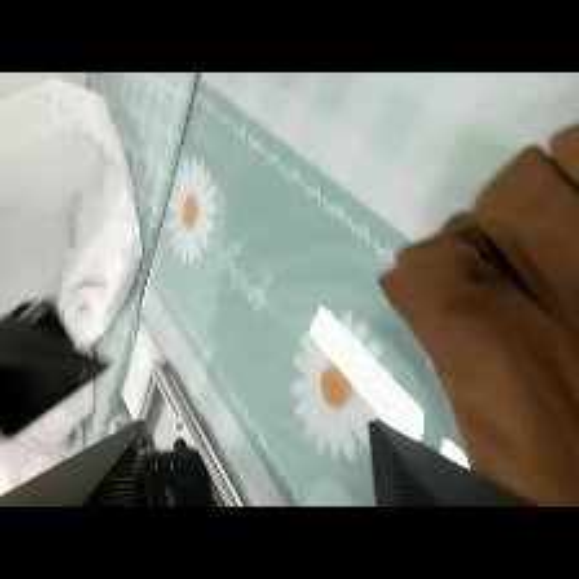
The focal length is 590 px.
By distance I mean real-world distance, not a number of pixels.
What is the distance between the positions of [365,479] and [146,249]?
0.48m

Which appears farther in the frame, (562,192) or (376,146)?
(376,146)

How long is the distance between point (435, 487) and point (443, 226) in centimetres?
25.0

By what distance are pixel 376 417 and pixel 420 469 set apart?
0.28 m

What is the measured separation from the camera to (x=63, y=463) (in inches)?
6.19

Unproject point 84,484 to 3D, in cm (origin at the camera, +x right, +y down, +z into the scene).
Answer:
(-4.0, 3.9, 14.3)

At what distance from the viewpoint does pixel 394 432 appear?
183 millimetres

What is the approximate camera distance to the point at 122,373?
2.994 ft

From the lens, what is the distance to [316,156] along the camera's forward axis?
1.561ft

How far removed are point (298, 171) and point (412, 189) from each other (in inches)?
5.21

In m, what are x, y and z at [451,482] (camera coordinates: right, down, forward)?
(0.049, 0.039, 0.144)

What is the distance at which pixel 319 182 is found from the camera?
475 mm

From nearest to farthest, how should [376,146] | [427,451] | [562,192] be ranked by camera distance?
[427,451], [562,192], [376,146]

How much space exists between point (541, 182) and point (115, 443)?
0.25 metres

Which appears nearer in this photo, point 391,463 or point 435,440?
point 391,463

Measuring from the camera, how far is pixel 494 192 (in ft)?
1.05

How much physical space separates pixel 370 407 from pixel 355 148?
0.625 ft

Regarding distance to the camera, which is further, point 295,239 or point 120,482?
point 295,239

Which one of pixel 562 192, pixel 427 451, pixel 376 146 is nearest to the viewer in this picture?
pixel 427 451

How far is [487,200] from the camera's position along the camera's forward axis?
32.6cm

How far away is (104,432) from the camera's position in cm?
98.8

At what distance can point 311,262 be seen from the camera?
489 millimetres

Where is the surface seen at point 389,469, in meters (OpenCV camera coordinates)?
(0.041, 0.044, 0.175)
